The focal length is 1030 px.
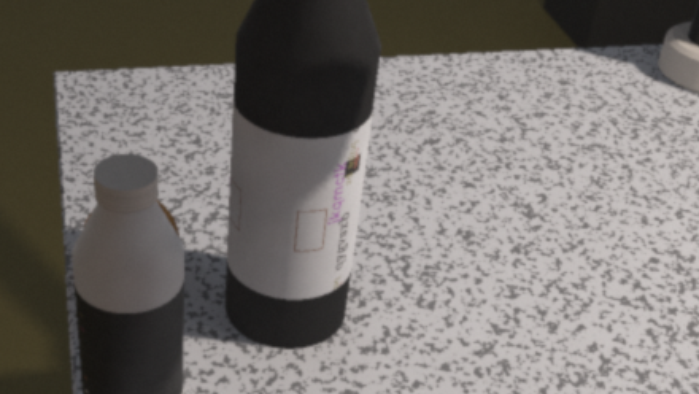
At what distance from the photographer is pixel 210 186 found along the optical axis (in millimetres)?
743

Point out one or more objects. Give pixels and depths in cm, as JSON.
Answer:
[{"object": "bottle", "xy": [302, 107], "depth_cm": 51.8}]

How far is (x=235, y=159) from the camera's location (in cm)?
56.2

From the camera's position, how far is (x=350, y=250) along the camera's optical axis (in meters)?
0.601

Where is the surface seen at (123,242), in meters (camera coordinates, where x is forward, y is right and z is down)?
(0.477, -0.106, 0.021)

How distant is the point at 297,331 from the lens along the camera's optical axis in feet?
2.000

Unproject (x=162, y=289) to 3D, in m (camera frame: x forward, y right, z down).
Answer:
(0.493, -0.090, 0.045)

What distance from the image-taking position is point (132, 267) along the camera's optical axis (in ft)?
1.577

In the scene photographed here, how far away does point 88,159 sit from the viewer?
0.754 meters

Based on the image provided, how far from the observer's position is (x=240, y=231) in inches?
22.89

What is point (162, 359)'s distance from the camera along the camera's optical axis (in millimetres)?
520
